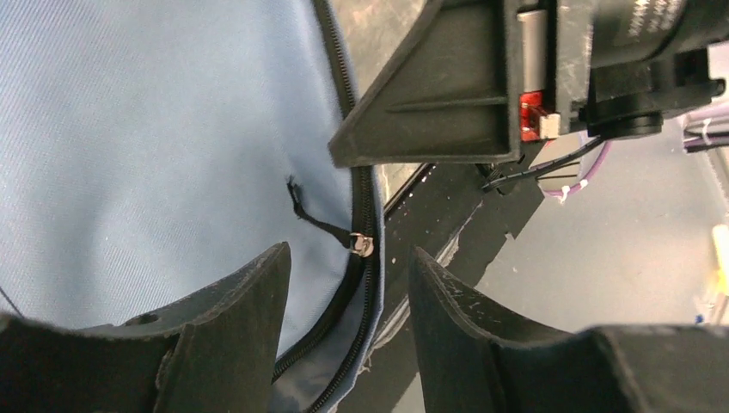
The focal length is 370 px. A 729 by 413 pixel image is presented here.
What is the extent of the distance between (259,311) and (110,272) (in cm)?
11.6

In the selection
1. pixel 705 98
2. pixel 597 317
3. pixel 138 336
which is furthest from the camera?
pixel 597 317

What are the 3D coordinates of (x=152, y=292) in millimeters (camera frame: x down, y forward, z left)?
(42, 184, 105)

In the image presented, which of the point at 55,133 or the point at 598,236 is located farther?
the point at 598,236

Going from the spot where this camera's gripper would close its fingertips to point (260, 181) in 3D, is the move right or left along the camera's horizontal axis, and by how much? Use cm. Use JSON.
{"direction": "left", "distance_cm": 5.2}

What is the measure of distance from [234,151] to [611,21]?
178 mm

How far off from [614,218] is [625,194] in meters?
0.040

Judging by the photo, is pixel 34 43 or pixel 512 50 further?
pixel 34 43

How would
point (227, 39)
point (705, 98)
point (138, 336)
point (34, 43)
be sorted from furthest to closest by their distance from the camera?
1. point (705, 98)
2. point (227, 39)
3. point (34, 43)
4. point (138, 336)

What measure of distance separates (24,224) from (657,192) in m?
0.666

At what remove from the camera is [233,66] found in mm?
195

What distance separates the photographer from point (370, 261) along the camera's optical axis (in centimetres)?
19.0

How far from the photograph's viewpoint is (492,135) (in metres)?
0.152

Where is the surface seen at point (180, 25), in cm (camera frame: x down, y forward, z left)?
(-9.3, 18.5, 9.3)

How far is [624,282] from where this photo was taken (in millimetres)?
478

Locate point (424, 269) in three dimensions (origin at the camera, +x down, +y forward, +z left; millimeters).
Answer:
(18, 112, -18)

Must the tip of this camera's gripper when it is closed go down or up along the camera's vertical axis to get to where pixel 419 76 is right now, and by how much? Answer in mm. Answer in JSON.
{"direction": "up", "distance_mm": 71}

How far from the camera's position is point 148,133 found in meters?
0.182

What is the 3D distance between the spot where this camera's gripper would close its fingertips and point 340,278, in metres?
0.072

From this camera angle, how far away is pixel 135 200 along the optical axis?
18.1cm

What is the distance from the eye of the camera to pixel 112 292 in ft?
0.573

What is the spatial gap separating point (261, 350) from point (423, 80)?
0.115m

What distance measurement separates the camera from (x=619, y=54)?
0.457 ft

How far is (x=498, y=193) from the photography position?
0.374m

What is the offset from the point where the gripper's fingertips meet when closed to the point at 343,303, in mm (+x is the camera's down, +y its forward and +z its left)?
(36, 61, 5)

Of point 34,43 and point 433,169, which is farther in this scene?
point 433,169

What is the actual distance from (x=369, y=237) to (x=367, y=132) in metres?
0.052
